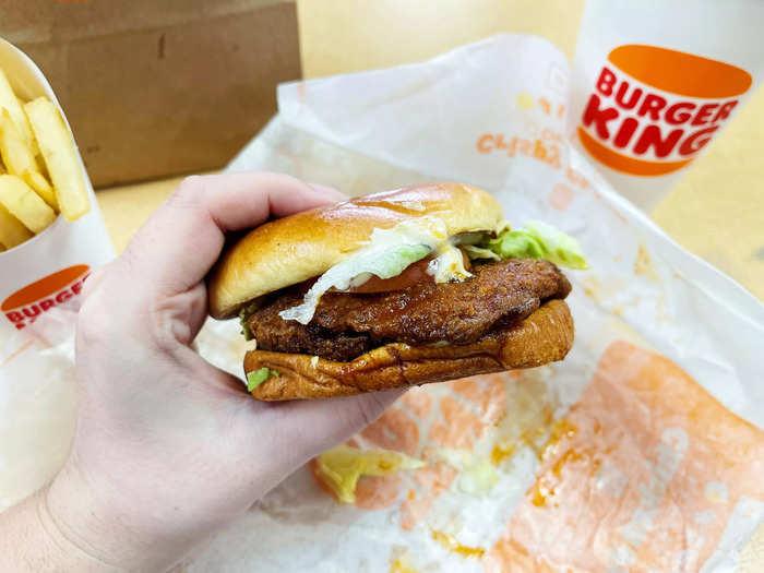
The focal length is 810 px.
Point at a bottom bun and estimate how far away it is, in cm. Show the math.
Location: (418, 361)
Edges: (254, 391), (572, 335)
Size in pixels = sqrt((572 - 254)^2 + (391 - 335)^2) = 323 px
Physical size ≈ 10.2 cm
Distance = focal length * physical size / size in pixels = 810 * 10.2 / 323 = 25.6 cm
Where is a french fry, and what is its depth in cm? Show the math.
Location: (59, 157)
Edges: (38, 97), (80, 216)
Size in pixels = sqrt((80 - 38)^2 + (216 - 97)^2) = 126 px
Physical size ≈ 4.6 cm
Distance = focal length * physical size / size in pixels = 810 * 4.6 / 126 = 29.6 cm
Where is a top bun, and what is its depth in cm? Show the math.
Location: (335, 238)
Edges: (209, 282), (486, 192)
Size in pixels = sqrt((486 - 209)^2 + (282 - 192)^2) = 291 px
Physical size ≈ 9.5 cm
Distance = focal length * physical size / size in pixels = 810 * 9.5 / 291 = 26.4 cm
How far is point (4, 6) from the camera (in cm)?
33.4
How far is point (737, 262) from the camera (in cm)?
40.2
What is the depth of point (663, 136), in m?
0.34
